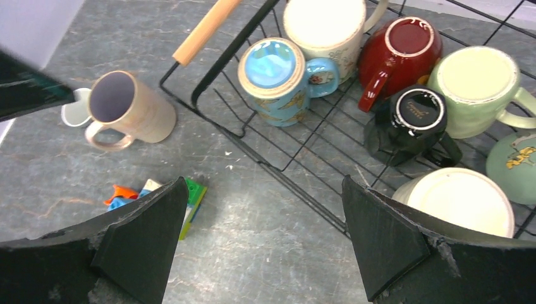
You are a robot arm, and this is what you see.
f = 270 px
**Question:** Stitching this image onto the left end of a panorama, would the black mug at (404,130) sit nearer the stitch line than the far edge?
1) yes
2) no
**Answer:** 1

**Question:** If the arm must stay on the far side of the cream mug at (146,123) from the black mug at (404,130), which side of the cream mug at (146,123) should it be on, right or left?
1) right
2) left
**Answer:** 2

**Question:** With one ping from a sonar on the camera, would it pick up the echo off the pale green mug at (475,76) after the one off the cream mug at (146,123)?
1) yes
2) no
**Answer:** 2

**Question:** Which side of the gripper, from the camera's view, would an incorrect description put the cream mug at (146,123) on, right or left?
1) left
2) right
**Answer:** 2

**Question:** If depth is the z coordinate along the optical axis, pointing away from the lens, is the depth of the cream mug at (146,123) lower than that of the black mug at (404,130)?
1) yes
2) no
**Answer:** 2

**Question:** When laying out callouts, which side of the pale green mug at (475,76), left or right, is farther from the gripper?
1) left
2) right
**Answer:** 2

